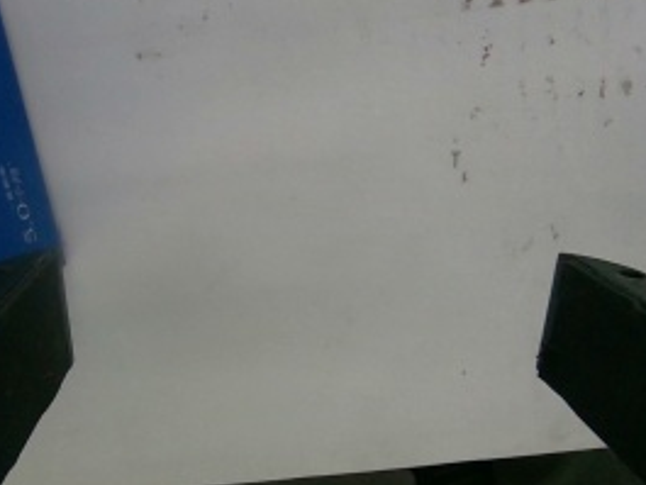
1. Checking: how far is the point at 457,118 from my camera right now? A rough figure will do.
It's about 0.24 m away.
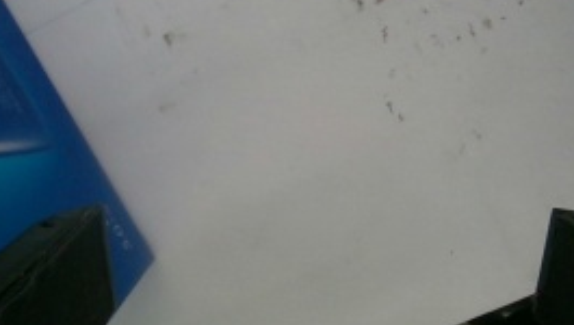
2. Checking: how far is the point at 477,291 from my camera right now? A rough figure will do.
It's about 0.33 m away.
